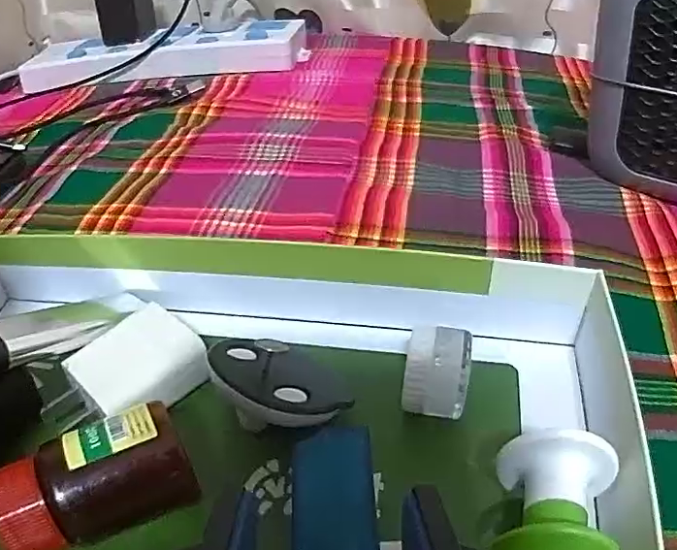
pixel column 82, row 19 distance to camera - 549 millimeters
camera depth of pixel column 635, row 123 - 264 millimeters
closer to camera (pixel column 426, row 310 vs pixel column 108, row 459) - pixel column 108, row 459
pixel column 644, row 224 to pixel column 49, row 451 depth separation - 135 millimeters
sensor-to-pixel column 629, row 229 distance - 268 millimeters
